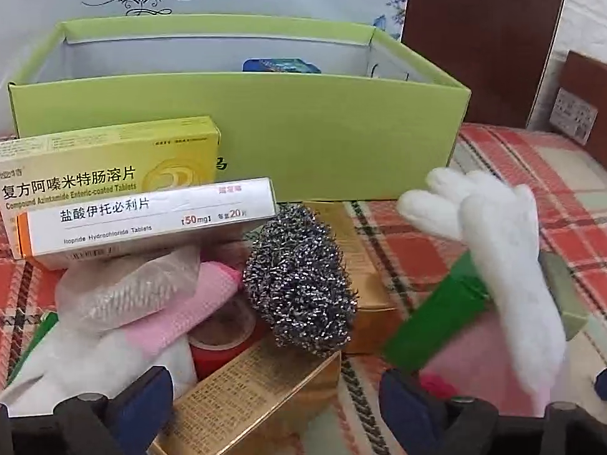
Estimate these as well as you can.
If you cut the photo in half but wanted to keep the white glove, which half would you throw away, right or left?
Answer: left
If the robot was trying to centre the white glove, did its aim overshoot to the left?
Answer: yes
